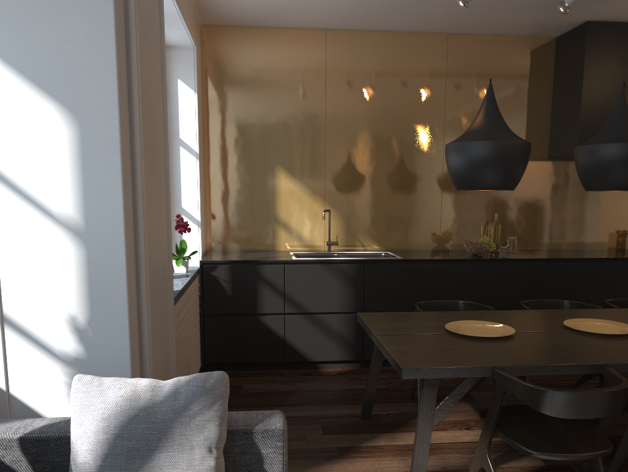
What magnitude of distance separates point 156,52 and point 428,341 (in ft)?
6.28

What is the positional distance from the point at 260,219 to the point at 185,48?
4.92ft

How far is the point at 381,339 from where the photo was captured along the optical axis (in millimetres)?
2677

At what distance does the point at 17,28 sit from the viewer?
191 centimetres

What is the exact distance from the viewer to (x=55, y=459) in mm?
1638

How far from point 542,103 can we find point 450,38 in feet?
3.39

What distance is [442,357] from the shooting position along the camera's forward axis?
2370 millimetres

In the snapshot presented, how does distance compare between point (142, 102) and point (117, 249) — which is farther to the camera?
point (142, 102)

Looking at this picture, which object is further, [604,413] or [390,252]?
[390,252]

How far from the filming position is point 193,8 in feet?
13.9

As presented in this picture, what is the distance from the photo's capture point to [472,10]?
14.2 feet

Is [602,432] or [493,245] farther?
[493,245]

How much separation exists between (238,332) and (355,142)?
1.96m

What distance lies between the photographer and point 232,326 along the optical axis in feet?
13.8

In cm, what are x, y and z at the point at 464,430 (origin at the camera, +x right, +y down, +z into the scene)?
(90, 116, 318)

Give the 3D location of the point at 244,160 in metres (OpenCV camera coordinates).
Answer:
(-0.61, -0.65, 4.82)

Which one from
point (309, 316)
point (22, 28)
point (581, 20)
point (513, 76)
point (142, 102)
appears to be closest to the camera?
point (22, 28)

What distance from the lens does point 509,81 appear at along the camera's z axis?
499 centimetres

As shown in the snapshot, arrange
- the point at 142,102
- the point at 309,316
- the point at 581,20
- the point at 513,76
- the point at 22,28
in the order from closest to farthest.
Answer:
the point at 22,28 → the point at 142,102 → the point at 309,316 → the point at 581,20 → the point at 513,76

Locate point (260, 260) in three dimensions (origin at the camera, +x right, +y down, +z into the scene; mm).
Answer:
(-412, 191, 4186)

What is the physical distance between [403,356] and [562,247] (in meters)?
3.42

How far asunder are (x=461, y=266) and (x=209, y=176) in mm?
2271

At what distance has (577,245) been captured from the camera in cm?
517
